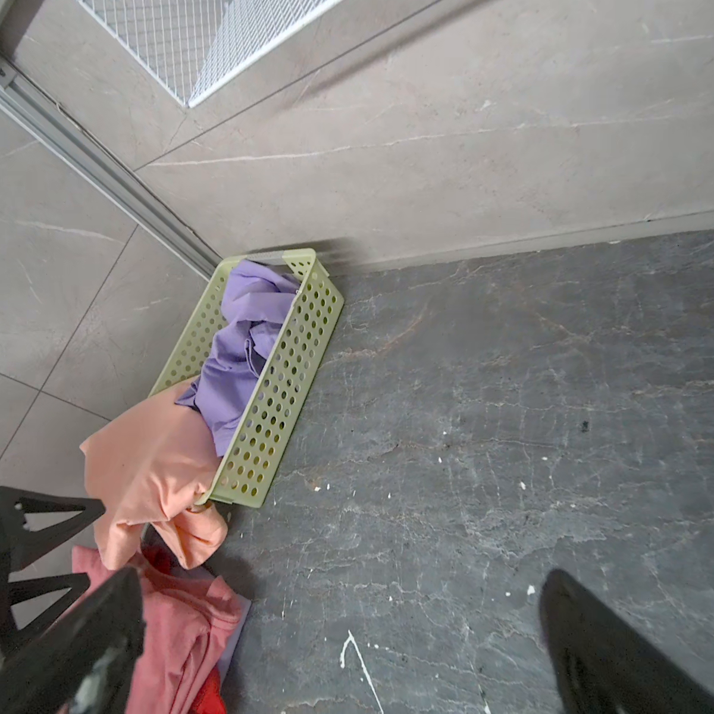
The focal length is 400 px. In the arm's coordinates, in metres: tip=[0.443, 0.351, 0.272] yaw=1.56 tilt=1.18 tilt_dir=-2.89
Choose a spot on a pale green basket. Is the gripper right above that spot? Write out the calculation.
Pale green basket: pixel (251, 459)
Going straight down, the gripper lands at: (536, 642)
Offset right in the image: about -0.235 m
Offset up in the image: about 0.157 m
Image right, in the arm's axes = (cos(yaw), sin(yaw)) = (cos(1.56), sin(1.56)) = (0.011, 1.000)
Image up, in the arm's axes = (-sin(yaw), cos(yaw)) = (-1.000, 0.011)
Move = offset right * image right + offset up * image up = -0.235 * (0.011, 1.000) + 0.157 * (-1.000, 0.011) = (-0.160, -0.233) m
Target = tip + move = (0.443, 0.351) + (-0.160, -0.233) = (0.283, 0.118) m
Length of the move = sqrt((-0.160)^2 + (-0.233)^2) = 0.283 m
Lined up (within 0.02 m)? 0.283 >= 0.02, so no
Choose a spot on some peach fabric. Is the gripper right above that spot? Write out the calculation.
Peach fabric: pixel (152, 457)
Going straight down, the gripper lands at: (536, 642)
Offset right in the image: about -0.305 m
Offset up in the image: about 0.152 m
Image right, in the arm's axes = (cos(yaw), sin(yaw)) = (cos(1.56), sin(1.56)) = (0.011, 1.000)
Image up, in the arm's axes = (-sin(yaw), cos(yaw)) = (-1.000, 0.011)
Move = offset right * image right + offset up * image up = -0.305 * (0.011, 1.000) + 0.152 * (-1.000, 0.011) = (-0.155, -0.303) m
Target = tip + move = (0.443, 0.351) + (-0.155, -0.303) = (0.288, 0.048) m
Length of the move = sqrt((-0.155)^2 + (-0.303)^2) = 0.340 m
Lined up (within 0.02 m)? 0.340 >= 0.02, so no
